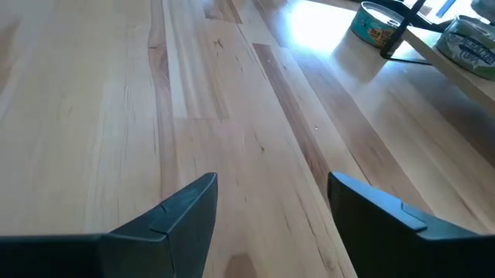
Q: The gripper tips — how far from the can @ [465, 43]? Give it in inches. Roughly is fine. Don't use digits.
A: twelve inches
